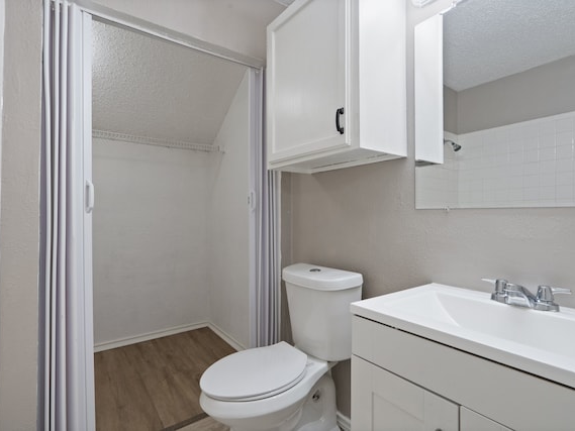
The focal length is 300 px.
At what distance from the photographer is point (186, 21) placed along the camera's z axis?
1.43 meters

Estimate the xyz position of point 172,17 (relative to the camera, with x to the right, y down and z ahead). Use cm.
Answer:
(-54, -92, 138)

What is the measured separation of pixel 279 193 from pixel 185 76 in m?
1.20

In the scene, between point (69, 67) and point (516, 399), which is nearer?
point (516, 399)

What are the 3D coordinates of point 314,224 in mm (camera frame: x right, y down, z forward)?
(153, 51, 1733)

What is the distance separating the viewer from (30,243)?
42.4 inches

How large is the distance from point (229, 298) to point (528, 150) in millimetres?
2170

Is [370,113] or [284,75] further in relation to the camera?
[284,75]

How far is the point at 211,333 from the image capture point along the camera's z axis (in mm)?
2731

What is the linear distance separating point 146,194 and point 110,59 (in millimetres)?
1081

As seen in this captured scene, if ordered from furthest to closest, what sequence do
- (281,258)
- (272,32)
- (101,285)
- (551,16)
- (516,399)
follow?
(101,285), (281,258), (272,32), (551,16), (516,399)

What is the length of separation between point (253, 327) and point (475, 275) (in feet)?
3.87

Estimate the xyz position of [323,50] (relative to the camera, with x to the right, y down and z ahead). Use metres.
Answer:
(0.14, -0.65, 1.20)

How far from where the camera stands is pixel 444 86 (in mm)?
1187

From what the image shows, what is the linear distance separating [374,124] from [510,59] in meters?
0.48

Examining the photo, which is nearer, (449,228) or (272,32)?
(449,228)

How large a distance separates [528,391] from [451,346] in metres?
0.14

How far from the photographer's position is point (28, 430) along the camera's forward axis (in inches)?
41.5

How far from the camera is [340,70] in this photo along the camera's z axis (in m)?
1.12

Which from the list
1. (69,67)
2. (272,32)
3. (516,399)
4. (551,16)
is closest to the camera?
(516,399)

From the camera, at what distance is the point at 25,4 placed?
1.08m

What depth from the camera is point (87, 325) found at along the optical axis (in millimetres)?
1196

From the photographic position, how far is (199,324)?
2857mm
